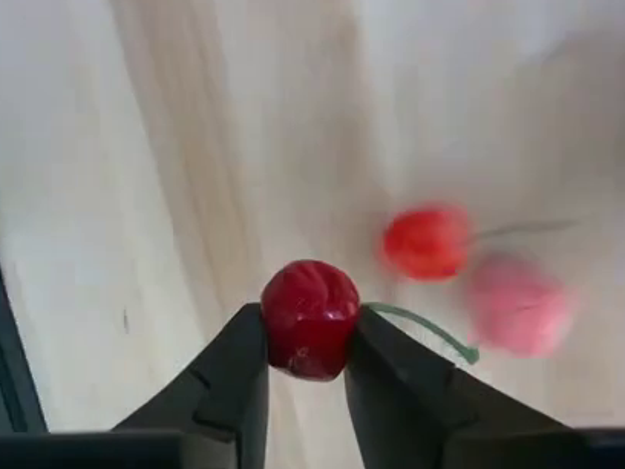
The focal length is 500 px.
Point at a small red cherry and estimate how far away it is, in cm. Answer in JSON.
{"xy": [308, 318], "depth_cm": 9.2}
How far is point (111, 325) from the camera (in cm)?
18.2
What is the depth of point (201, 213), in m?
0.171
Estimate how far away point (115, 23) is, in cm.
16.2
